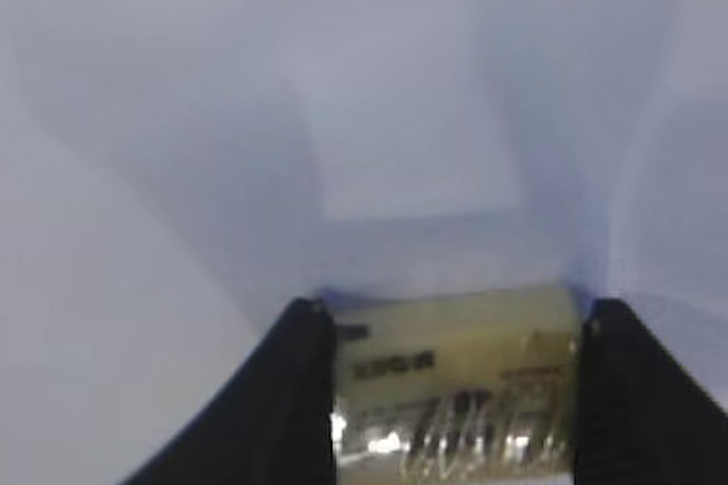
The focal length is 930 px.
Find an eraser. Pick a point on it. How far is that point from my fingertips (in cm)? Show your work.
Where the fingertips would meet: at (450, 325), depth ≈ 12.1 cm
Eraser: at (453, 413), depth ≈ 11.4 cm
Forward = object depth - fingertip depth = 11.4 - 12.1 = -0.7 cm
Right of the fingertips ≈ 0.0 cm
Down from the fingertips ≈ 0.9 cm
Distance = √(forward² + right² + down²) = √((-0.7)² + 0.0² + 0.9²) = 1.1 cm
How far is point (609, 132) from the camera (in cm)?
11.7
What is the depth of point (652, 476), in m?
0.08
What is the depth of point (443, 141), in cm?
11.5
